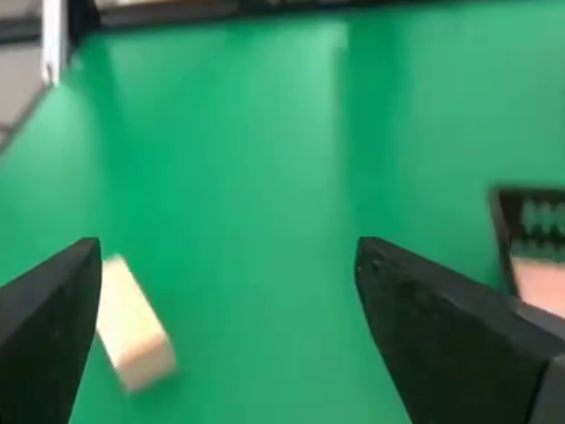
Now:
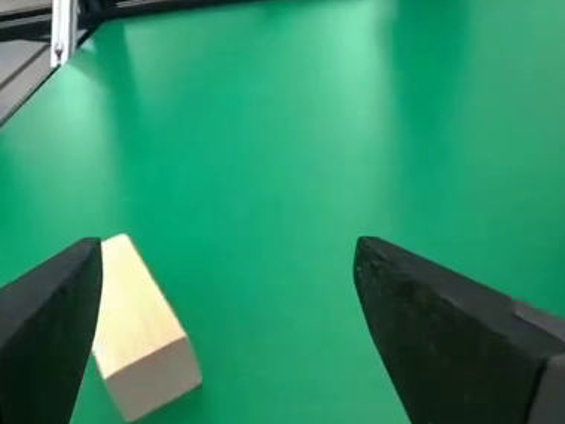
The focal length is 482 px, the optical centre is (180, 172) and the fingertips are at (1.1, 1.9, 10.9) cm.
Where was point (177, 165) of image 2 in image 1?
[156, 183]
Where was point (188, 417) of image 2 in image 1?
[168, 398]
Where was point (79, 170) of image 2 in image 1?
[74, 183]
